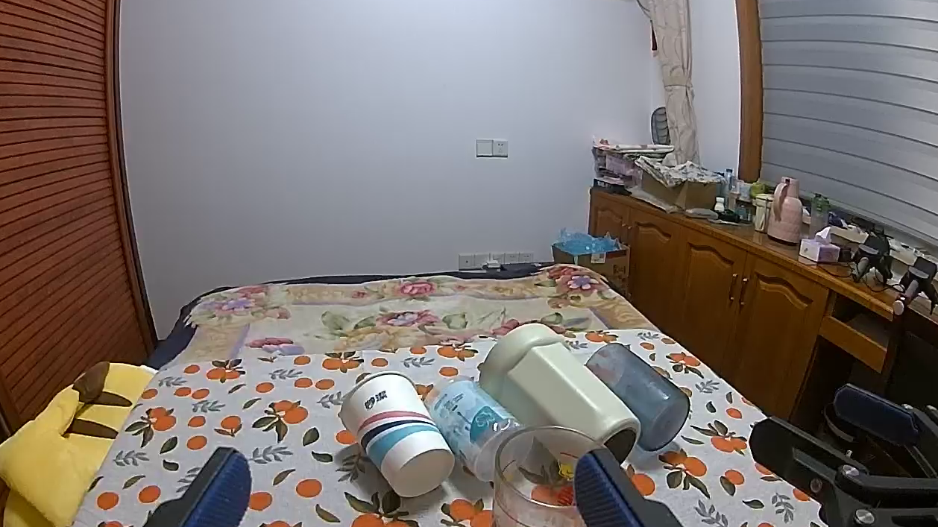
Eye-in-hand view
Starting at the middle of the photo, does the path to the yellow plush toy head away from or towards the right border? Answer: Away from
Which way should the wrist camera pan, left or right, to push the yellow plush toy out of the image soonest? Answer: Right
